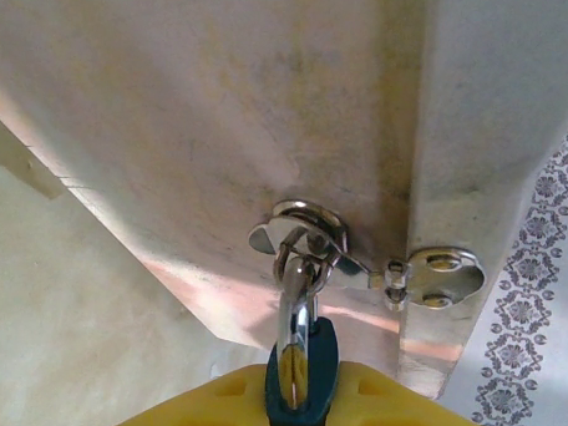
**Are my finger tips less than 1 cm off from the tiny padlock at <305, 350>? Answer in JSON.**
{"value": false}

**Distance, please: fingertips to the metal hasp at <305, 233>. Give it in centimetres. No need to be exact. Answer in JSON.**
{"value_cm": 4}

